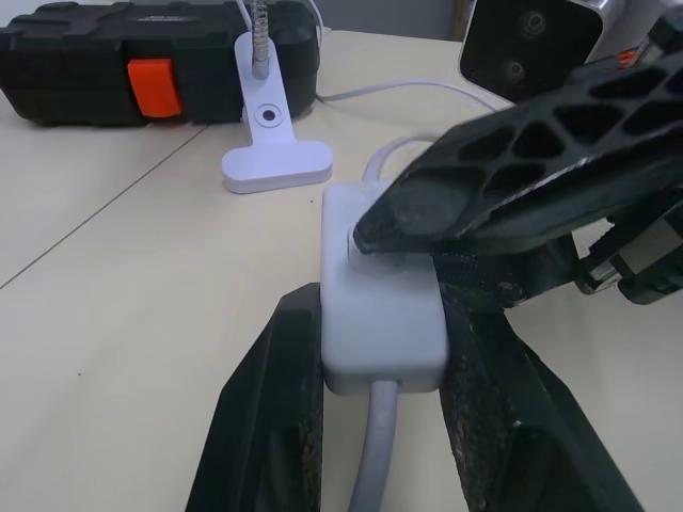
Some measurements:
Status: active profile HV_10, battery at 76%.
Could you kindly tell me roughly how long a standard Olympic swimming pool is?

About 50 metres

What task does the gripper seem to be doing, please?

Pressing a button on a white inline switch

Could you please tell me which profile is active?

The active profile is HV_10.

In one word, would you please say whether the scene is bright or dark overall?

Bright

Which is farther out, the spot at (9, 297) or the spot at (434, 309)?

The spot at (9, 297)

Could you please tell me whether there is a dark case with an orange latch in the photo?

Yes, a dark case with an orange latch is at the back left.

